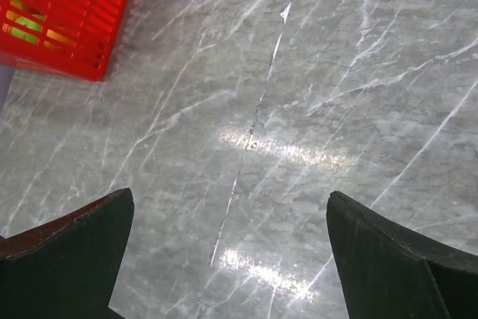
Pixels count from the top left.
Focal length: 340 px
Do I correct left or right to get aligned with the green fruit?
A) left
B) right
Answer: A
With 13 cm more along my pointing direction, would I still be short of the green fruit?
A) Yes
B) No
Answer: A
